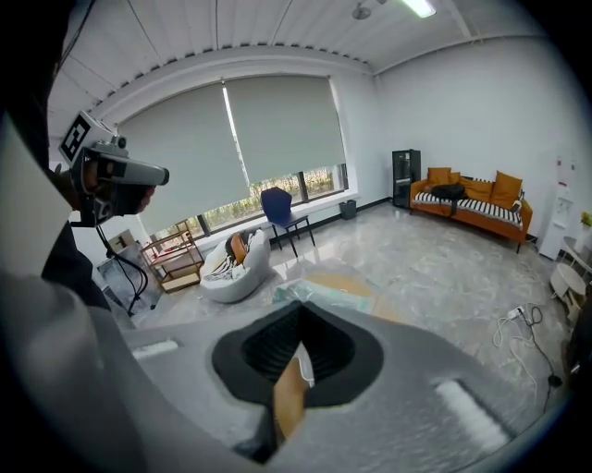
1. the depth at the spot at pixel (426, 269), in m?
1.02 m
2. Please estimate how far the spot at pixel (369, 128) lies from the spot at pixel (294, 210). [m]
2.20 m
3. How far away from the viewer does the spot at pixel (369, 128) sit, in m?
2.19 m
